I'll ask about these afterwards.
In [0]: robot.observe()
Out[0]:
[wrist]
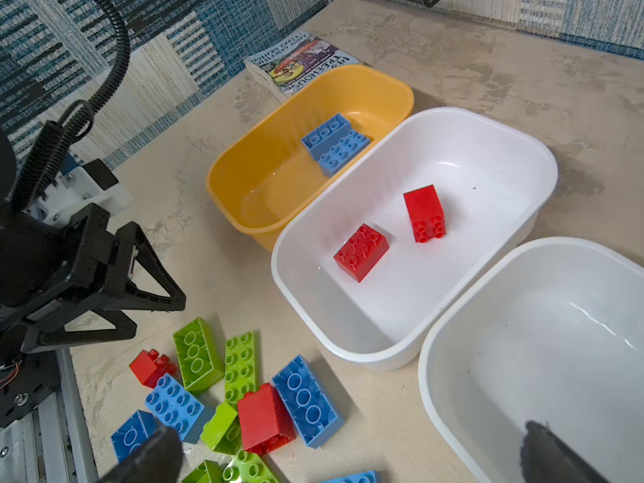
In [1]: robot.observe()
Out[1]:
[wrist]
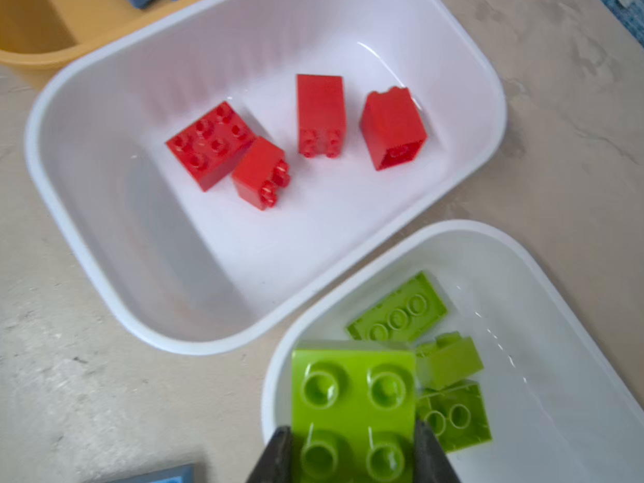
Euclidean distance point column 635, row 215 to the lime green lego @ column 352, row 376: 316 mm
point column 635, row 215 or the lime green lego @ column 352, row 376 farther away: point column 635, row 215
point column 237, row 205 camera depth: 247 mm
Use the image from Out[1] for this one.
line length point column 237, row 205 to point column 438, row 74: 165 mm
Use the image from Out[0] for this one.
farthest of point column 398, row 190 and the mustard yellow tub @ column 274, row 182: the mustard yellow tub @ column 274, row 182
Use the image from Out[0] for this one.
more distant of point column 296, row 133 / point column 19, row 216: point column 296, row 133
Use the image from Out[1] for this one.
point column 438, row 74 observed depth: 245 mm
